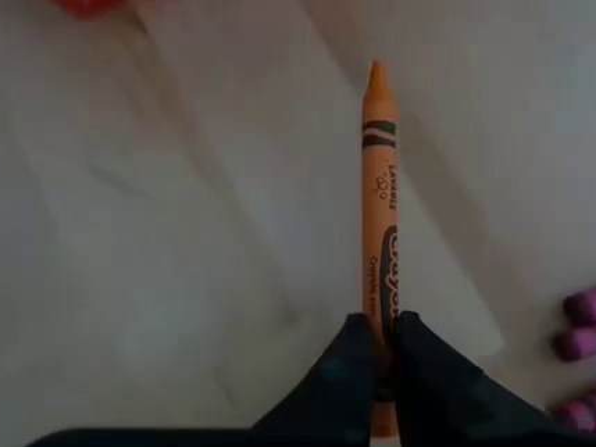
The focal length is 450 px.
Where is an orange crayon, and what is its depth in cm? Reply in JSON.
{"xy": [378, 111], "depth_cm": 10.6}
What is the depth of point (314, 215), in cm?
12.6
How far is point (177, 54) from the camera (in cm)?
13.2
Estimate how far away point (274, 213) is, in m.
0.12
